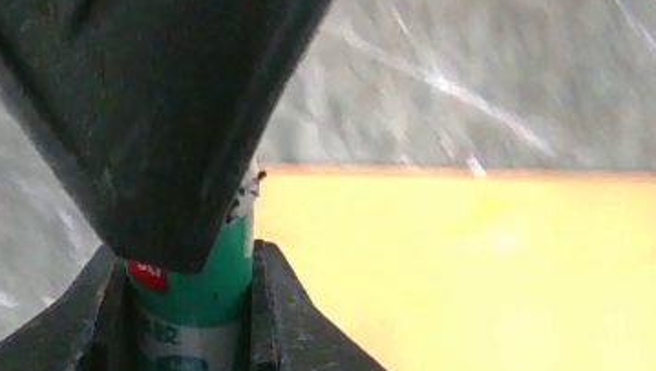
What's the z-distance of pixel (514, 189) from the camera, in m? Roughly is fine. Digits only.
0.35
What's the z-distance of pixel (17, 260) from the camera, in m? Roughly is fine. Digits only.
0.35
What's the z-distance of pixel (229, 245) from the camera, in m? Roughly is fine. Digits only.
0.12
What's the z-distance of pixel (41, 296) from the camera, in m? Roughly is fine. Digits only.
0.35
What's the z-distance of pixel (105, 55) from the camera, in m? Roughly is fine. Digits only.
0.08
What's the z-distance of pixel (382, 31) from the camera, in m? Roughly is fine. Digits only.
0.35
